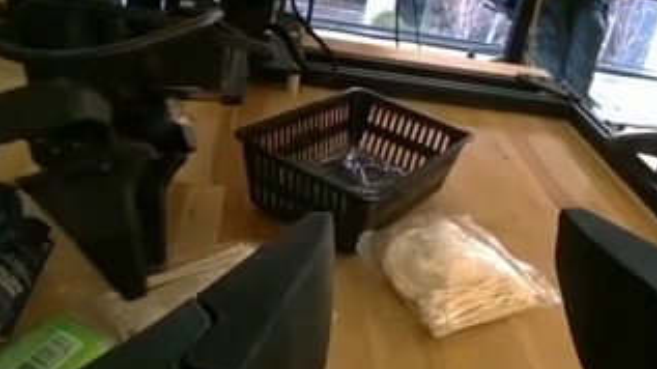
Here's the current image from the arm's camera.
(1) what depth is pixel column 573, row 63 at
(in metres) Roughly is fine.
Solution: 2.66 metres.
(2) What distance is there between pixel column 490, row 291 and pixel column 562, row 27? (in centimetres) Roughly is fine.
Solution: 245 centimetres.
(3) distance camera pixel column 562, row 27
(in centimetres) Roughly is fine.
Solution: 259 centimetres.
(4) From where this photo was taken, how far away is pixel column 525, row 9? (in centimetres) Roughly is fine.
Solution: 242 centimetres.
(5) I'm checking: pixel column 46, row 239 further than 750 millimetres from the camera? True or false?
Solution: False.
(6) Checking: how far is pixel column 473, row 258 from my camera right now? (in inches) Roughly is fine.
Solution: 16 inches.
